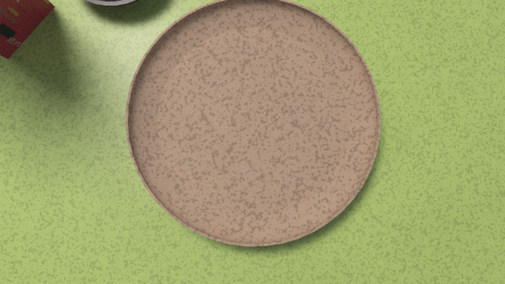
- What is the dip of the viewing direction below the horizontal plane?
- 83°
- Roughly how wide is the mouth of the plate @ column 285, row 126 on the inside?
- 6.9 inches
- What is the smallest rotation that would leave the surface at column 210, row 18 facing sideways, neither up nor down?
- 57°
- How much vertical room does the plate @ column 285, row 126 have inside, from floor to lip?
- 0.5 inches
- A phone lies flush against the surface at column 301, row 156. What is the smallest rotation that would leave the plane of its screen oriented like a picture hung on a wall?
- 90°
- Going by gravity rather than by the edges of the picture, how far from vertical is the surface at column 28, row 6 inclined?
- 0°
